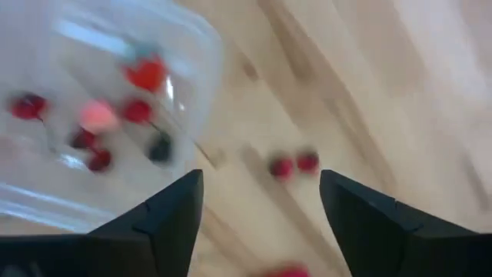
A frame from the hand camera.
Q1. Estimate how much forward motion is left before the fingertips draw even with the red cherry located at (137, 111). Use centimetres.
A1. Around 12.5 cm

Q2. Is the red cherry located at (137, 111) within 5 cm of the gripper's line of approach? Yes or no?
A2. No

